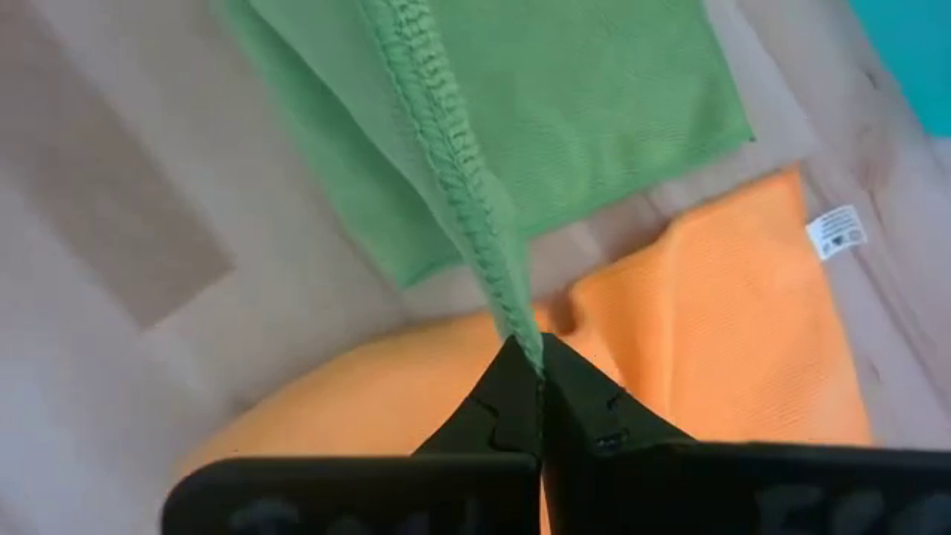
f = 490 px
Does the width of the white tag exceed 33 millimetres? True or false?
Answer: false
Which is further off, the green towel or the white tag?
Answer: the white tag
